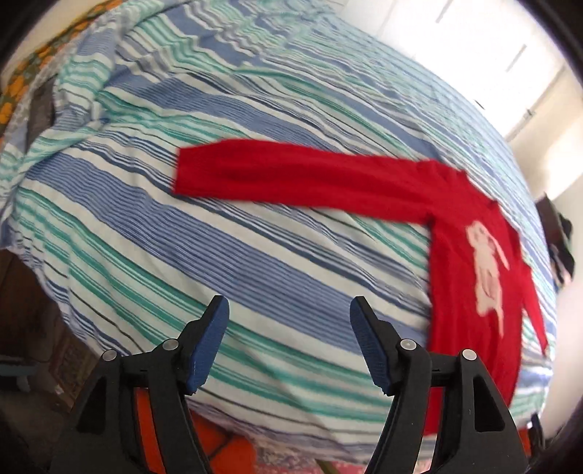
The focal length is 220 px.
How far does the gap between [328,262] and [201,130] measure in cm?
22.8

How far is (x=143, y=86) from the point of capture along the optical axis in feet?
0.79

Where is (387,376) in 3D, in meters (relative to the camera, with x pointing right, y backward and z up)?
(0.035, -0.064, -0.048)

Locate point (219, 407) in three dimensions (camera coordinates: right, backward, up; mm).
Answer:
(-56, -140, -135)

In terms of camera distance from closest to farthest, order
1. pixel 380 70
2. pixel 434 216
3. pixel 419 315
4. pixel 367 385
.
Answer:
pixel 367 385
pixel 419 315
pixel 434 216
pixel 380 70

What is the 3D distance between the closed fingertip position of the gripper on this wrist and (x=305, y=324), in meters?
0.07

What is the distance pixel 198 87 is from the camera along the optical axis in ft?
0.92

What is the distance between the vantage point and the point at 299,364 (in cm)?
17.1

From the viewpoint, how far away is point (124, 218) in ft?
0.59

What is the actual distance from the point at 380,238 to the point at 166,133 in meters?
0.30

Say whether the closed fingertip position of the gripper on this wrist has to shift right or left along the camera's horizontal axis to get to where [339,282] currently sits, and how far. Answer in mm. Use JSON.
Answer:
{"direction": "right", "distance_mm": 49}

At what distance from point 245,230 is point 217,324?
0.12m

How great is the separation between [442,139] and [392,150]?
0.27 meters

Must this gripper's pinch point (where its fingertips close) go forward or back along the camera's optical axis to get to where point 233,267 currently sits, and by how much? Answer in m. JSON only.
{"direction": "forward", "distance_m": 0.061}

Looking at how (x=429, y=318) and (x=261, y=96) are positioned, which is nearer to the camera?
(x=429, y=318)

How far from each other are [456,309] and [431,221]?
0.14 m

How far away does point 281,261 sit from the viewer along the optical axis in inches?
8.12

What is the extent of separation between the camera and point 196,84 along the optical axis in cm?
27.9

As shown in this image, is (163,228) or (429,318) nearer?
(163,228)

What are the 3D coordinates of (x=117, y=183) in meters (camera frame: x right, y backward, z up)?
(-0.189, -0.190, 0.064)

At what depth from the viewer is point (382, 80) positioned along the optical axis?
516 millimetres

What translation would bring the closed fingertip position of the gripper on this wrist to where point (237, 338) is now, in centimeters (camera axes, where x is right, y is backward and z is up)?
(-4.1, -3.7, -4.4)

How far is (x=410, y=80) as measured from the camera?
66.6 centimetres

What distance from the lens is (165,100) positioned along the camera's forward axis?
10.23 inches

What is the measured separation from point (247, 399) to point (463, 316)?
0.958 feet

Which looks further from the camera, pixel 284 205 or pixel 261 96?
pixel 261 96

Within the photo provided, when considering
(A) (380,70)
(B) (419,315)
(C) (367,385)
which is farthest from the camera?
(A) (380,70)
